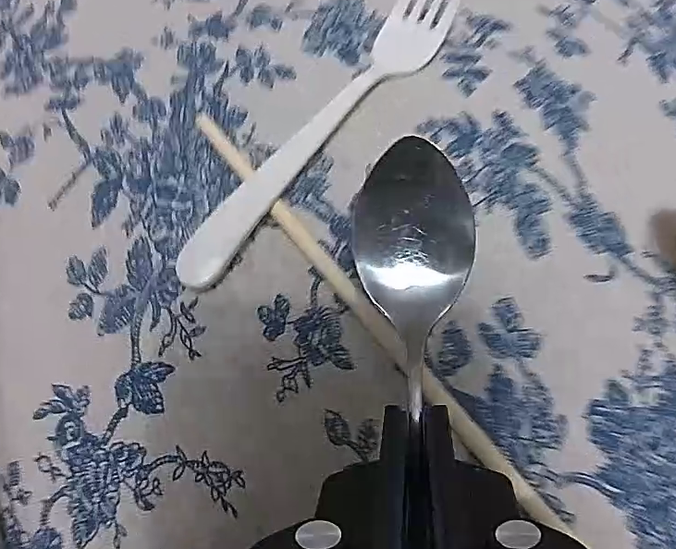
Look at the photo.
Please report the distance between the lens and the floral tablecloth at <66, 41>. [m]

0.212

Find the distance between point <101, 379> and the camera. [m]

0.151

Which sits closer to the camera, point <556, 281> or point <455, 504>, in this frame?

point <455, 504>

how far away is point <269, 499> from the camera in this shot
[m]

0.138

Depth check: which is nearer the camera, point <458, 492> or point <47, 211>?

point <458, 492>

